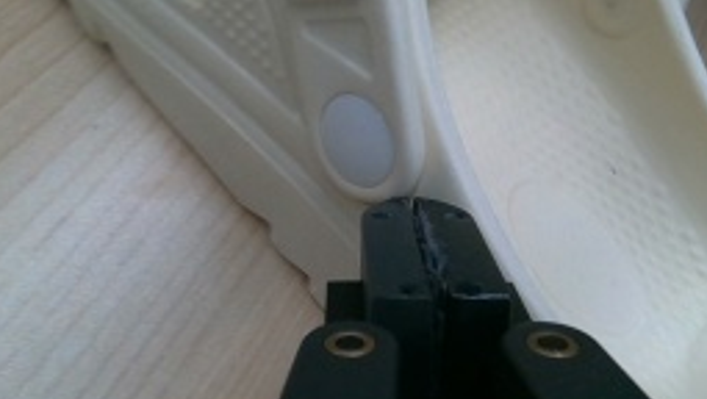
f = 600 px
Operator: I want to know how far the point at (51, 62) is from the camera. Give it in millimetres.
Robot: 149 millimetres
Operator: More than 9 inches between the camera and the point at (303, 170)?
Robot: no
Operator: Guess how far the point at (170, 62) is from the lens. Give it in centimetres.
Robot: 12.9 centimetres
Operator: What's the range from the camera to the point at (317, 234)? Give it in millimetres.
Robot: 126 millimetres
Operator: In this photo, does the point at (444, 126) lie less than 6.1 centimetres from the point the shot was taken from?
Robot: no
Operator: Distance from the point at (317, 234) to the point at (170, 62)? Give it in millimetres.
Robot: 48 millimetres
